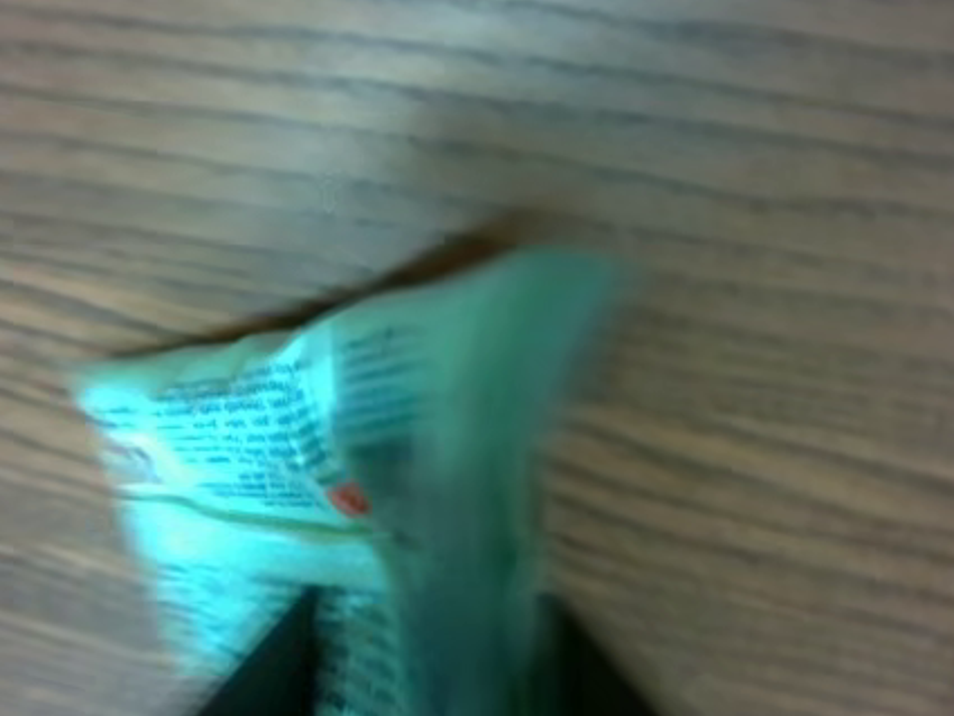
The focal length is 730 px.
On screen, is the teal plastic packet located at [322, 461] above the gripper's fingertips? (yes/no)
Yes.
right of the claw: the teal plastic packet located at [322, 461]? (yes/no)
No.
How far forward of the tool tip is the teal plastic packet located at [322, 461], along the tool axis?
Still 0.051 metres.
